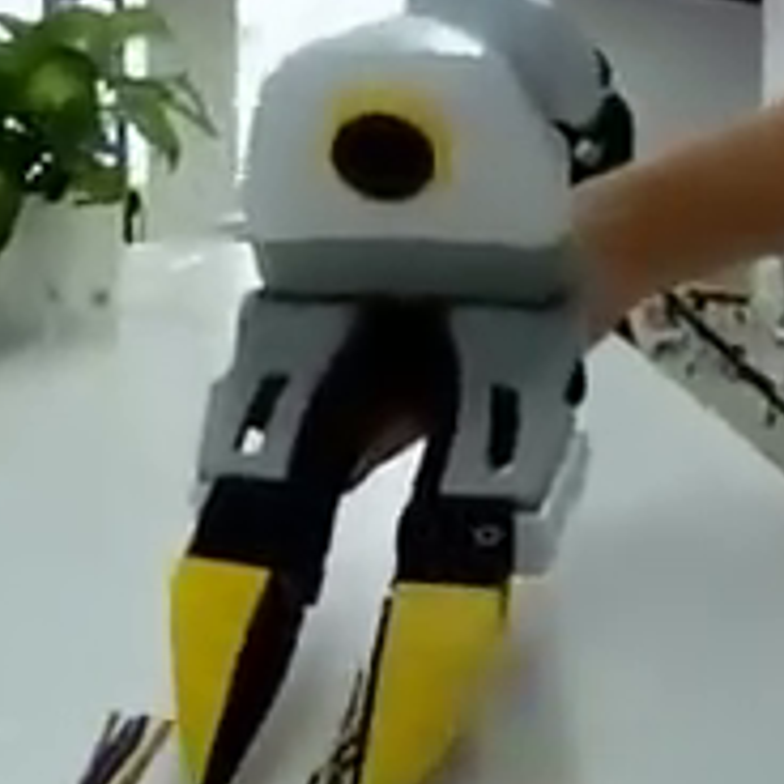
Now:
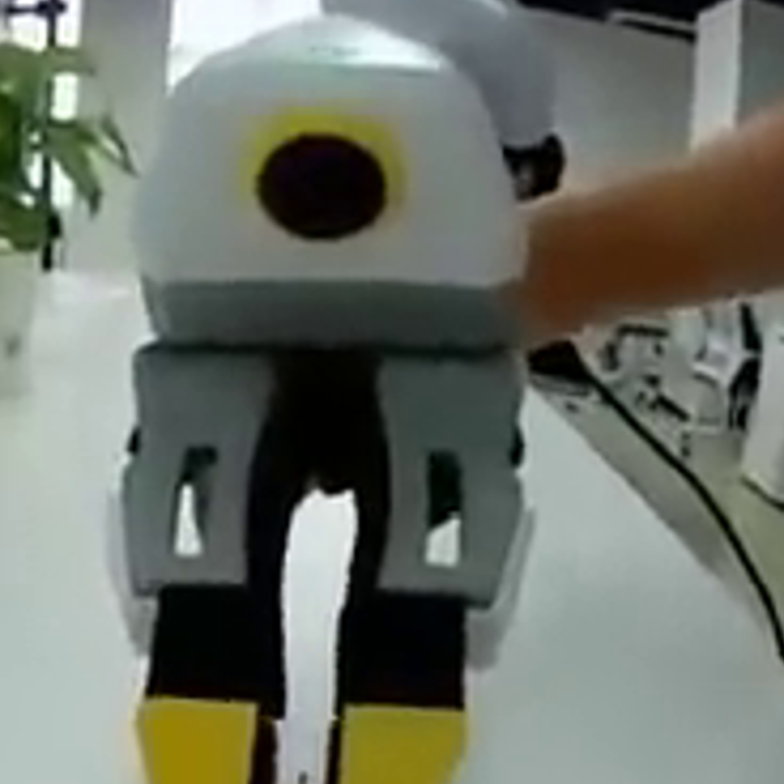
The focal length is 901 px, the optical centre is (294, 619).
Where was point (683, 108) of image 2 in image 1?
[754, 69]
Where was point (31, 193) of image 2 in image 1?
[111, 152]
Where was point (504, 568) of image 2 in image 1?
moved
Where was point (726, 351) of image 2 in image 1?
out of view
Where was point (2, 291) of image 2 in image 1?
[86, 247]
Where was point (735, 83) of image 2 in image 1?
out of view
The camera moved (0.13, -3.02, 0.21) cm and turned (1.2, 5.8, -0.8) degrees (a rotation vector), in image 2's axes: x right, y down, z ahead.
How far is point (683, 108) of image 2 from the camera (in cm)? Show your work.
Match in image 1: (754, 69)
Lens distortion: too large to triangulate
Depth ≈ 478.5 cm
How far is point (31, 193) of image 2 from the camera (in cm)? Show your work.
Match in image 1: (111, 152)
Lens distortion: too large to triangulate
Depth ≈ 65.1 cm
